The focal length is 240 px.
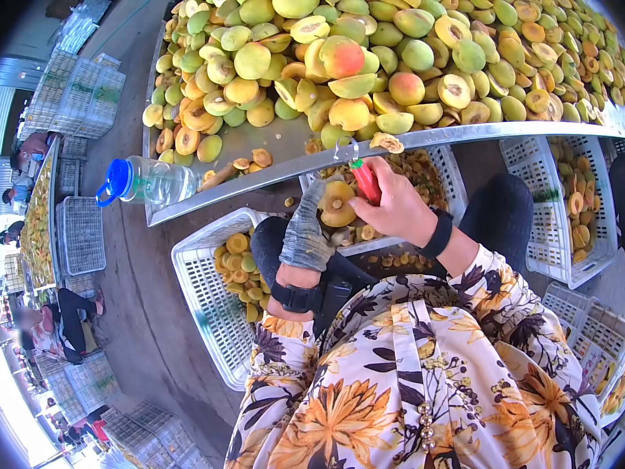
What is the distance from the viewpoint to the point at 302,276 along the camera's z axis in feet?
1.028

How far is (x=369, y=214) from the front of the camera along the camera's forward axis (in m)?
0.283

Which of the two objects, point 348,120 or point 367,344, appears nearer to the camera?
point 367,344

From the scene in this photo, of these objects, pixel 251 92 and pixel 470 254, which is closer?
pixel 470 254

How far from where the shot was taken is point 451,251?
0.247 metres

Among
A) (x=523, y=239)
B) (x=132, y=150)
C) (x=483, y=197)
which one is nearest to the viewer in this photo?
(x=523, y=239)

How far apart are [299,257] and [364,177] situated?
128 millimetres

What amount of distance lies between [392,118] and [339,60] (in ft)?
0.379

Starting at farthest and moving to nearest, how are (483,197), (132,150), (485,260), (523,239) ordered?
(132,150) > (483,197) > (523,239) > (485,260)

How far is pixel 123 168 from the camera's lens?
30.7 centimetres

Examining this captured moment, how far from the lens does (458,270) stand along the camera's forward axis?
249mm

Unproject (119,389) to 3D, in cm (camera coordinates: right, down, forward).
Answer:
(-187.3, 145.6, 136.1)

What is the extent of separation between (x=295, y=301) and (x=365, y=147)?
253 mm

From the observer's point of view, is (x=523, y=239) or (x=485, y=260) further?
(x=523, y=239)

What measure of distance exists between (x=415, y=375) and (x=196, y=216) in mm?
1020

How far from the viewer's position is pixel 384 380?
0.627ft

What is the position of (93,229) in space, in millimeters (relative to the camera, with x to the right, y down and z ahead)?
(-1511, -52, 1135)

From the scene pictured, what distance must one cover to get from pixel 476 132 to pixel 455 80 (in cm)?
9.4

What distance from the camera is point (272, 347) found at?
303mm

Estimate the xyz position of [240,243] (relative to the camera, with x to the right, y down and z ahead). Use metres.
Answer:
(-0.256, 0.031, 0.825)

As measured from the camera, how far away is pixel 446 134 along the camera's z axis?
0.315 metres

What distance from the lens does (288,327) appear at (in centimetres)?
30.6

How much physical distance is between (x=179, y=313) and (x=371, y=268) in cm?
97.7
